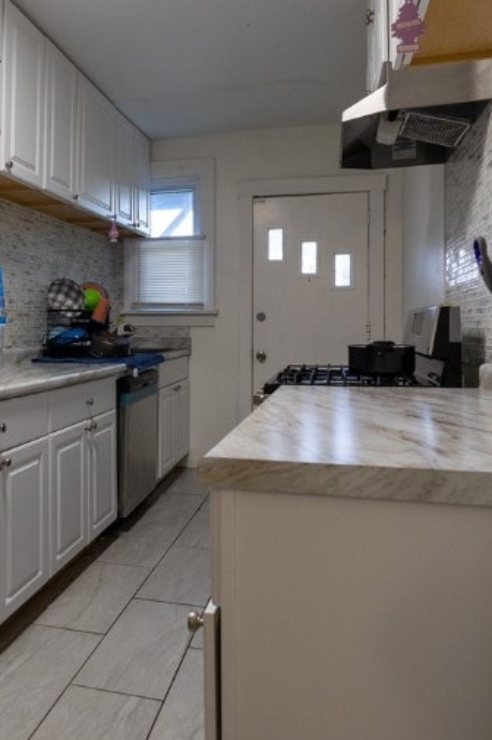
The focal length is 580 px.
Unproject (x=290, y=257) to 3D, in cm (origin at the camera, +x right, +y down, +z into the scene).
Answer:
(31, -78, 428)

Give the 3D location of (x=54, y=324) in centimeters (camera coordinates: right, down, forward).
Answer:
(-111, -26, 334)

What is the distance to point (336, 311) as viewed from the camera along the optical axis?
4.21 meters

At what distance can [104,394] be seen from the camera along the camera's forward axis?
277 cm

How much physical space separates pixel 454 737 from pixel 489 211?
147 centimetres

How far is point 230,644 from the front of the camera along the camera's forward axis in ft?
2.22

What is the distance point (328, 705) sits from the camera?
65 centimetres

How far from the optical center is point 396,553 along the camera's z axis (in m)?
0.64

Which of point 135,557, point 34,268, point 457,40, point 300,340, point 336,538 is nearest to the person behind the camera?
point 336,538

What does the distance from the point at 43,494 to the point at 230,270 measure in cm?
260

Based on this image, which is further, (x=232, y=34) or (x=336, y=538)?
(x=232, y=34)

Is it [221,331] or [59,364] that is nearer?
[59,364]

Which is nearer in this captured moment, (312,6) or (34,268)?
(312,6)

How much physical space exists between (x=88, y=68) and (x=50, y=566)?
101 inches

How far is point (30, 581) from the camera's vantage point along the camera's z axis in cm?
199

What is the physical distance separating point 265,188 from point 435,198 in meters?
1.86

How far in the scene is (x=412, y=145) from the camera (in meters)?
2.31

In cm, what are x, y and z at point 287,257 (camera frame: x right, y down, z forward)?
(28, -78, 428)

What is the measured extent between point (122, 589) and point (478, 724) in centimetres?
195

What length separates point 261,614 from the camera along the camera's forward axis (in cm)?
67

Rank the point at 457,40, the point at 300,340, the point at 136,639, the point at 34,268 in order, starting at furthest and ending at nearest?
the point at 300,340 → the point at 34,268 → the point at 136,639 → the point at 457,40

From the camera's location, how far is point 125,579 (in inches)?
95.5

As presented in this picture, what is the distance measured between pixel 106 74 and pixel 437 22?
7.90 feet
